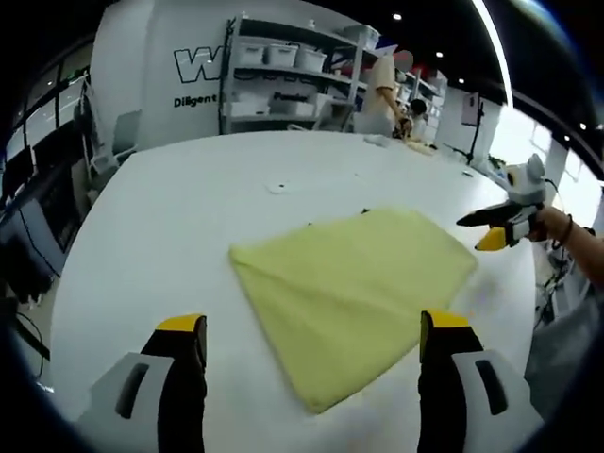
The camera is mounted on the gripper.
Which is further into the scene, the point at [318, 262] or the point at [334, 380]? point at [318, 262]
i need the depth for the point at [228, 127]
(Unit: centimeters) Number only. 162.0
How far away does the point at [289, 244] sit from the point where this was shot in centimeters? Number only. 26.9
